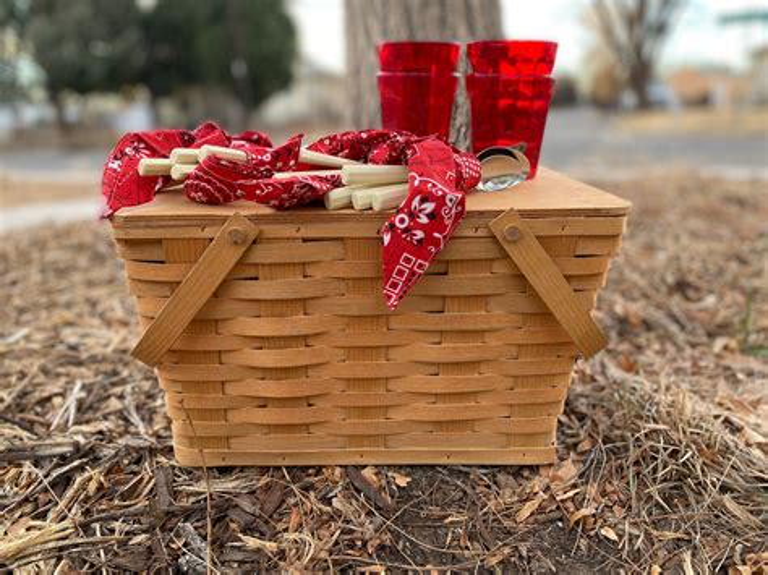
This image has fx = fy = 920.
the red plastic cup seen at (509, 112) est. width (m) = 0.093
the red plastic cup seen at (509, 112) or the paisley print bandana seen at (425, 214) farther away = red plastic cup
